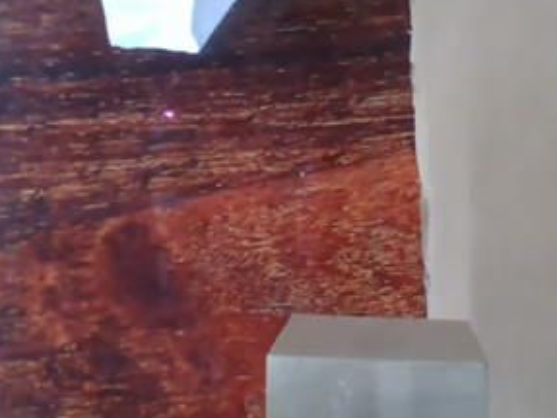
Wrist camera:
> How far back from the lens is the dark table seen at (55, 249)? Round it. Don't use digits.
sixteen inches
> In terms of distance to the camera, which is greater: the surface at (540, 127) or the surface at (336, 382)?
the surface at (540, 127)
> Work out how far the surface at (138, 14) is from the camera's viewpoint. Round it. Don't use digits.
fifteen inches
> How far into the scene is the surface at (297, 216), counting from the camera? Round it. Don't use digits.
fifteen inches
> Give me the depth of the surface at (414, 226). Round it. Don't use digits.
fifteen inches
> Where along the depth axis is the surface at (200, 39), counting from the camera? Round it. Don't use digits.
fourteen inches
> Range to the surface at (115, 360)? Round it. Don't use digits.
sixteen inches
